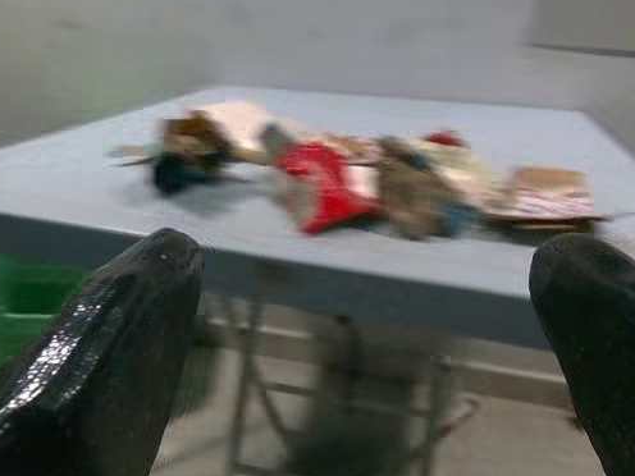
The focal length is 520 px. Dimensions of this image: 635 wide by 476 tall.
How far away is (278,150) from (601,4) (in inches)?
30.71

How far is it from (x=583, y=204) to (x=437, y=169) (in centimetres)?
17.0

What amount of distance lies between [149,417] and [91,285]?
0.85 inches

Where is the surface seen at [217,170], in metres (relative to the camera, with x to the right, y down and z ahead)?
(-0.105, -0.071, 0.543)

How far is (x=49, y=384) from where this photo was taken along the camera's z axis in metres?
0.06

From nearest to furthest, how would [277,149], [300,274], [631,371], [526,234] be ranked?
[631,371] → [300,274] → [526,234] → [277,149]

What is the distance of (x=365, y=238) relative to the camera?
43.7 cm

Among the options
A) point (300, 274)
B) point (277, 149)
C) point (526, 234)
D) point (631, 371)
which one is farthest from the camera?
point (277, 149)

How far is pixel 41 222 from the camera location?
17.37 inches

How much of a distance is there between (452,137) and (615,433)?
1.853 feet

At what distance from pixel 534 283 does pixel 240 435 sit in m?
0.92

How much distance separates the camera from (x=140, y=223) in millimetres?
443

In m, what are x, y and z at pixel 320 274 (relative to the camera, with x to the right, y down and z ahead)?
(0.003, 0.028, 0.395)

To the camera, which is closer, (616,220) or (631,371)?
(631,371)

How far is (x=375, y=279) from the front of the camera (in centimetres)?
38.5

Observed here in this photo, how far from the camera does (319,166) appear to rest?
488mm

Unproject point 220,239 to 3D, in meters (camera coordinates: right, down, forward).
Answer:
(-0.078, 0.002, 0.421)

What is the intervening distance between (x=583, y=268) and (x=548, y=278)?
0.42 inches

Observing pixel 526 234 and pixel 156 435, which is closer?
pixel 156 435

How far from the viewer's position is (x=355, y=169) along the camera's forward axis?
1.807ft

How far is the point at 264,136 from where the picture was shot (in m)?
0.52

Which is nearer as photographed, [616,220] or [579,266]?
[579,266]

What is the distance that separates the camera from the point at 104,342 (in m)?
0.06
